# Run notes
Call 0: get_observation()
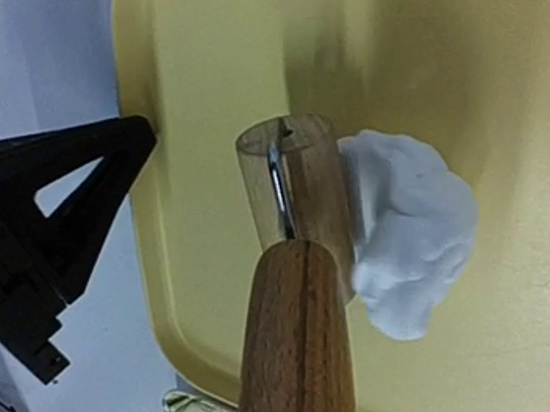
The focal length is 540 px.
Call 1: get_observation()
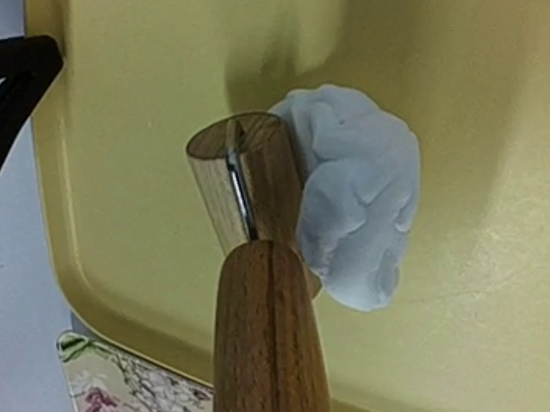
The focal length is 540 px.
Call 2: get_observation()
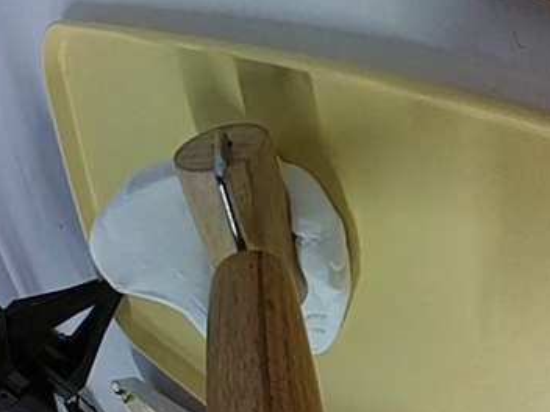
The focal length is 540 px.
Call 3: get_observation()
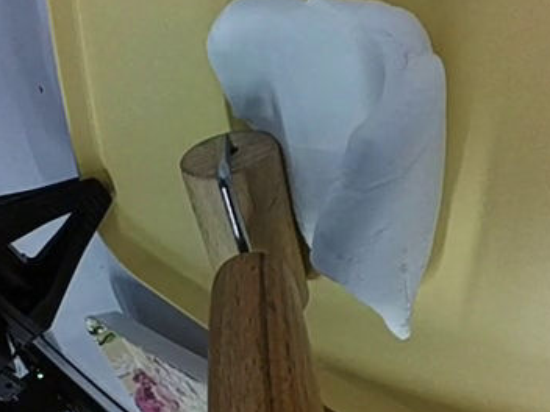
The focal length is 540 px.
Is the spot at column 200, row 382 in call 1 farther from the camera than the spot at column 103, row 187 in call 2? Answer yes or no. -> no
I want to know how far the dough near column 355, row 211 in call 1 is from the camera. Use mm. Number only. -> 141
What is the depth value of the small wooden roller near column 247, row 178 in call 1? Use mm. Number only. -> 142
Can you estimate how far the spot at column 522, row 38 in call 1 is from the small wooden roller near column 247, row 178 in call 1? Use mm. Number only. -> 86
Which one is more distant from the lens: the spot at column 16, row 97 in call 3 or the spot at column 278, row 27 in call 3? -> spot at column 16, row 97 in call 3
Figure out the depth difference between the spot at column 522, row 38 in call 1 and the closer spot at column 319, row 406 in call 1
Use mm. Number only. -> 40
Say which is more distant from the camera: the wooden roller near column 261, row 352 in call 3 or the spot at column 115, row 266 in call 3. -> spot at column 115, row 266 in call 3
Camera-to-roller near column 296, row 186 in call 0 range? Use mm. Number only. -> 144
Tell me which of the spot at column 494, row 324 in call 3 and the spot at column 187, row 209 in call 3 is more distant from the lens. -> spot at column 187, row 209 in call 3
